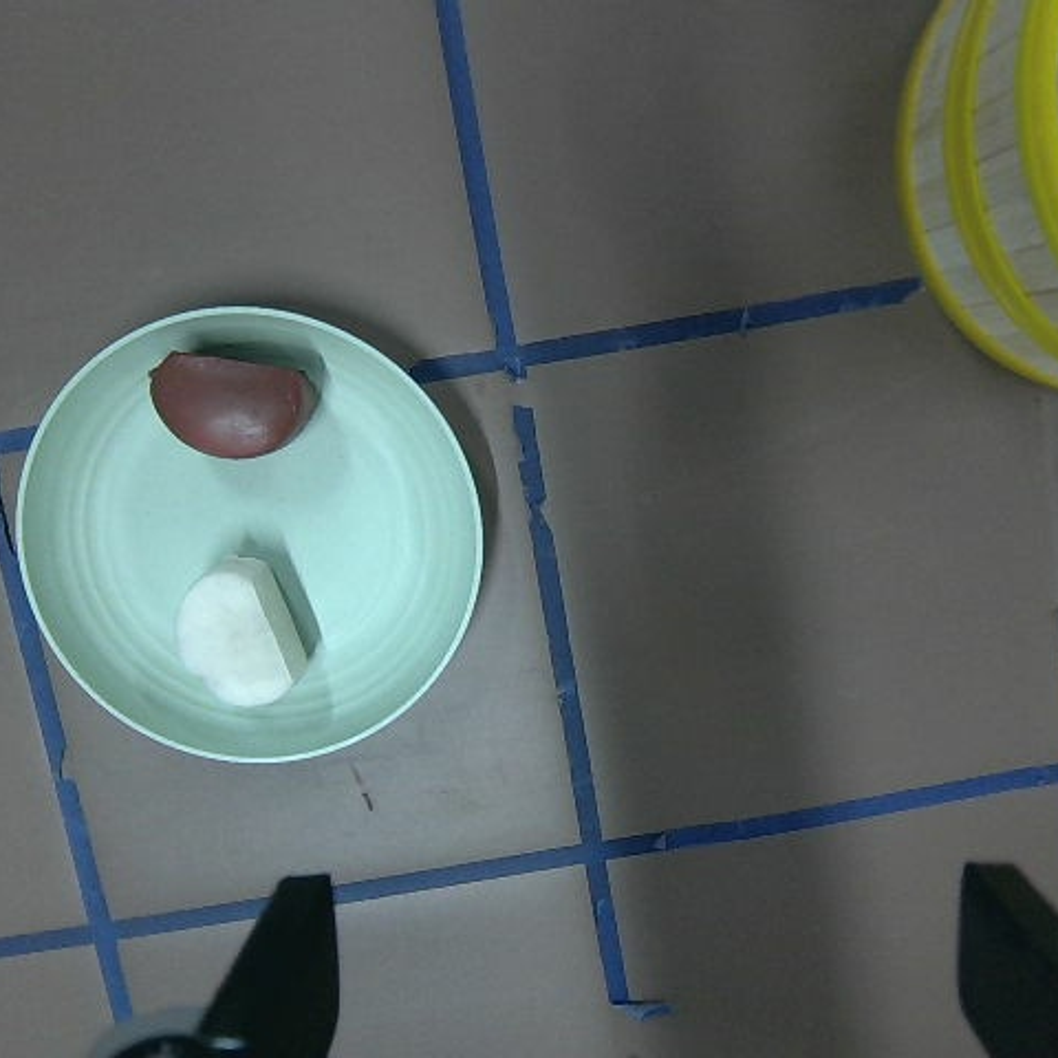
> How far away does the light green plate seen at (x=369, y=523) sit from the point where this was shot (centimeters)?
46.1 cm
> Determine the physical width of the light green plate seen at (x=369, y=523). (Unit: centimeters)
19.8 cm
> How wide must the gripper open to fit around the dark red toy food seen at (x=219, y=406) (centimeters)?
4.0 cm
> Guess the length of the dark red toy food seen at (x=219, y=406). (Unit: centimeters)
6.1 cm
